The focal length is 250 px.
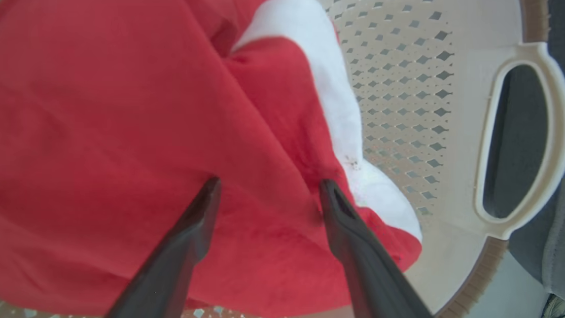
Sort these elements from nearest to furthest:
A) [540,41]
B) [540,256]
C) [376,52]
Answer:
1. [540,41]
2. [376,52]
3. [540,256]

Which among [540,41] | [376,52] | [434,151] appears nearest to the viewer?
[540,41]

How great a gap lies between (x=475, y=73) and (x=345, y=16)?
0.364 feet

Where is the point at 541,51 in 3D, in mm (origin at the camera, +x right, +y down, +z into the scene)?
(138, -57, 132)

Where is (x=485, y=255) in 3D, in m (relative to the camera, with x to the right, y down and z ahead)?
(0.123, 0.058, 0.145)

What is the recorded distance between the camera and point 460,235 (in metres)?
0.160

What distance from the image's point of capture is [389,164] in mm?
206

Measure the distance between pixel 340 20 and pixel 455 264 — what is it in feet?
0.680

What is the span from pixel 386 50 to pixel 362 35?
0.086ft

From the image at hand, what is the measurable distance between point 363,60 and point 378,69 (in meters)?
0.017

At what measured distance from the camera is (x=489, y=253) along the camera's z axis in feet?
0.472

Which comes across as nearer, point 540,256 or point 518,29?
point 518,29

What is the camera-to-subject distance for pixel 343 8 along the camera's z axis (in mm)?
212

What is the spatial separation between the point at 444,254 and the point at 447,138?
0.257ft

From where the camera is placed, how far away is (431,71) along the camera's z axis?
17.9 cm

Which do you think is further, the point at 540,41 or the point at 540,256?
the point at 540,256

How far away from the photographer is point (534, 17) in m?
0.131

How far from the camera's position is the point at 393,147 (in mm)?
205

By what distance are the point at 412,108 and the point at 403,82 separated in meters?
0.022

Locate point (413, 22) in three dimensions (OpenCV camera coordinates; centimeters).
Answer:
(9.2, -9.5, 17.9)

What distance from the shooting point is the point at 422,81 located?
185mm

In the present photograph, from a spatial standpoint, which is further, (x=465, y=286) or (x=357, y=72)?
(x=357, y=72)

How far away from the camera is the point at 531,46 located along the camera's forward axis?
0.136m
